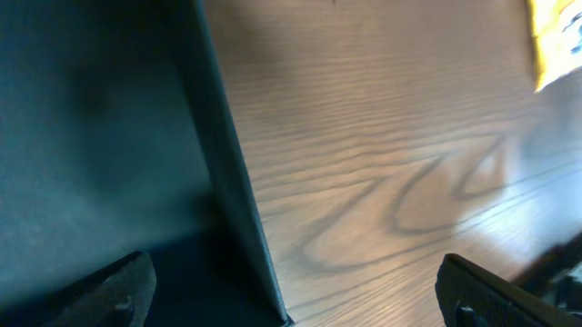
Find the offset of the yellow packet from the fingertip point, expressed in the gripper frame.
right 0.305m; up 0.039m; forward 0.281m
